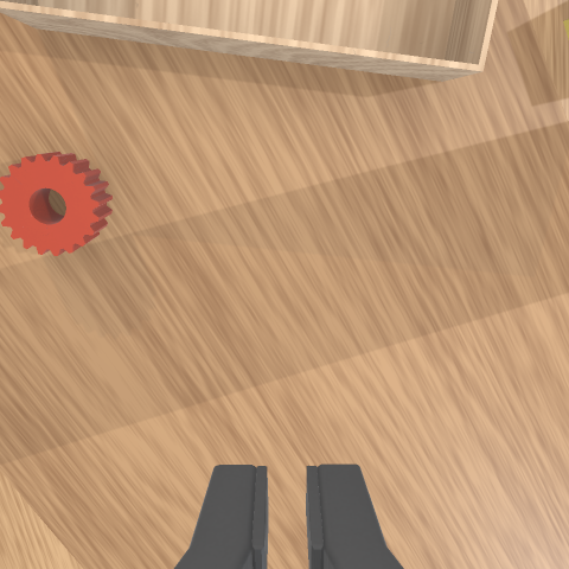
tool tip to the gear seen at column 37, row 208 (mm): 162
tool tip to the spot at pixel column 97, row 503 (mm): 199
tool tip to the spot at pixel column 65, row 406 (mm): 179
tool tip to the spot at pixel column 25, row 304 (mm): 177
